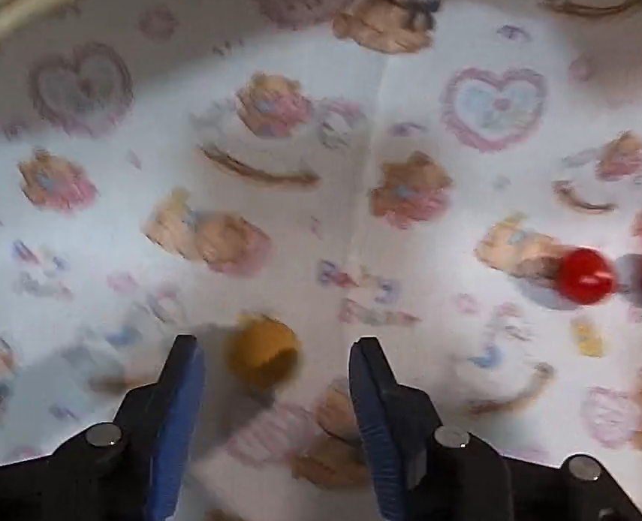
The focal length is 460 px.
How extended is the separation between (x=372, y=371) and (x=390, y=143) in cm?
8.1

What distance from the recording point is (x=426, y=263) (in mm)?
179

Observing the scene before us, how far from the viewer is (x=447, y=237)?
0.586 feet

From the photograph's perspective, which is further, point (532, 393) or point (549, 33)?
point (532, 393)

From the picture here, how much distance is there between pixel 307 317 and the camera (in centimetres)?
16.5

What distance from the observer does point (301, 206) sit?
16.8 centimetres

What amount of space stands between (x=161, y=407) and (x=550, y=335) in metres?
0.149

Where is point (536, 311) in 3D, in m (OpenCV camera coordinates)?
(0.088, 0.021, 0.173)

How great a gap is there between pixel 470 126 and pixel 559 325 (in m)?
0.089

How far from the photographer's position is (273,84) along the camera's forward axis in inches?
5.10

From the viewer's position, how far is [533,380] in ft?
0.509

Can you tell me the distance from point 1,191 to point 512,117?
0.189 metres

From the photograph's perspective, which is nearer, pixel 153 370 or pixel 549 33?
pixel 549 33

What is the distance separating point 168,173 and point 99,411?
0.284ft

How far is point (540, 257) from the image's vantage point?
18.3cm

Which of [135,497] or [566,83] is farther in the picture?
[566,83]

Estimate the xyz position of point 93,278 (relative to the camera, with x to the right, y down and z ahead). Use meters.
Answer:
(-0.089, 0.008, 0.166)

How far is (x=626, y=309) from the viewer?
17.5 centimetres

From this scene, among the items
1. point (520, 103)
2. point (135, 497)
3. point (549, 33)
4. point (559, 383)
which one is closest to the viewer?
point (135, 497)

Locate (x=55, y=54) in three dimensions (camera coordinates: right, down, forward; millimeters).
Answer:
(-78, -61, 111)

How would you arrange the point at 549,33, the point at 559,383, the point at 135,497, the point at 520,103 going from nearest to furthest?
the point at 135,497 < the point at 549,33 < the point at 520,103 < the point at 559,383

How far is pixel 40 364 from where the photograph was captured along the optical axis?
0.469 feet

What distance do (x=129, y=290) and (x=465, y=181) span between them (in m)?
0.132
